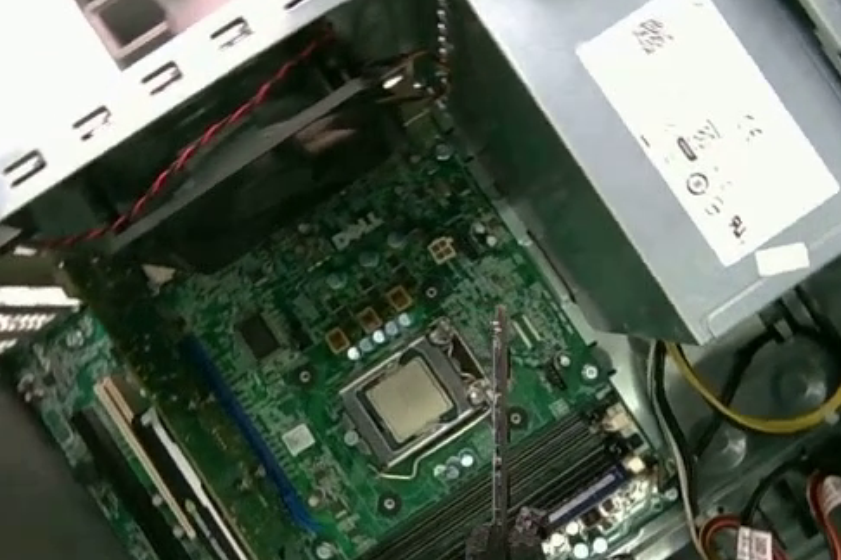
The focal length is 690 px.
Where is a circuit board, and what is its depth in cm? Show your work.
Pixel: (312, 372)
Opposite edges: (96, 495), (559, 306)
Apparent size = √((559 - 96)² + (495 - 306)²) = 500 px
Actual size ≈ 24.6 cm
Depth = focal length · actual size / apparent size = 690 · 24.6 / 500 = 33.9 cm
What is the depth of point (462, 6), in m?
0.212
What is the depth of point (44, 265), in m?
0.260
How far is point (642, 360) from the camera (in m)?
0.352
